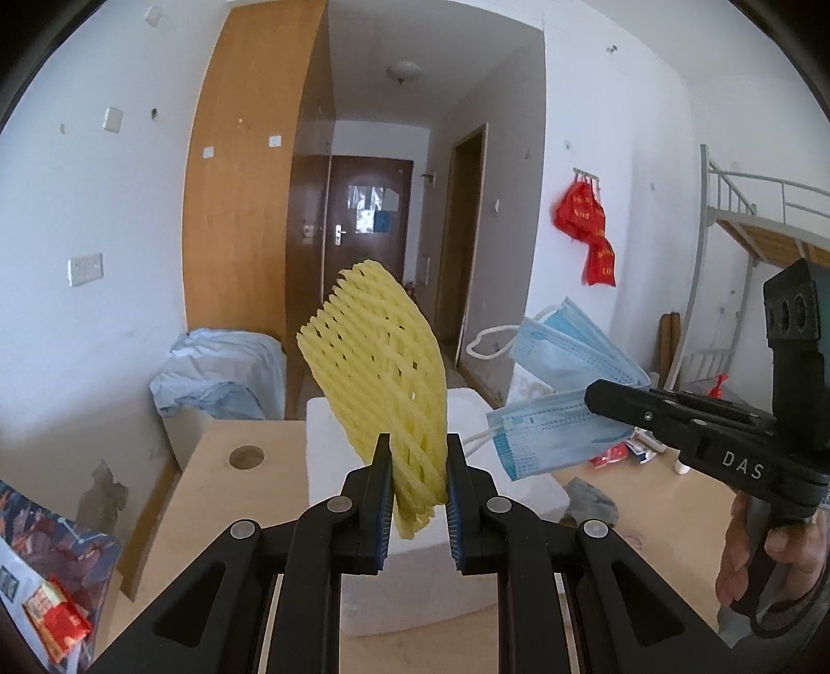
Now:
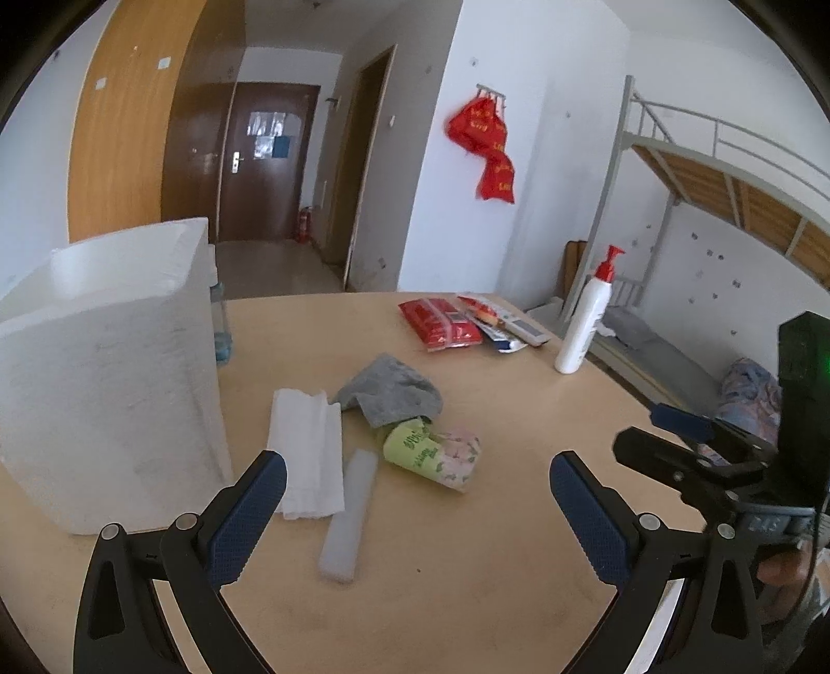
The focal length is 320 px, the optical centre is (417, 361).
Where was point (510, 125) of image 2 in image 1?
[605, 209]
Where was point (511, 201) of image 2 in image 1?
[613, 284]
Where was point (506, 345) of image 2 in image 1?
[643, 457]
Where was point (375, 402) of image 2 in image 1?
[584, 517]
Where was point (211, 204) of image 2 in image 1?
[317, 275]
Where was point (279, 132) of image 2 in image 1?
[378, 207]
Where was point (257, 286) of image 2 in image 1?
hidden
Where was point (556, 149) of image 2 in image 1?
[646, 224]
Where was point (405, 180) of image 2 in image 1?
[518, 268]
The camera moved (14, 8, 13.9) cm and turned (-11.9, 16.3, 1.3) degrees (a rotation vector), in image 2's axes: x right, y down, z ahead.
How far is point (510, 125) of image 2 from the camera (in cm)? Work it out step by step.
In image 1: (605, 209)
Lens distortion: too large to triangulate
Depth by eye: about 140.1 cm
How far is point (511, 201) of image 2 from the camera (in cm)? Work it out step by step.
In image 1: (613, 284)
Lens distortion: too large to triangulate
Depth by eye: about 163.4 cm
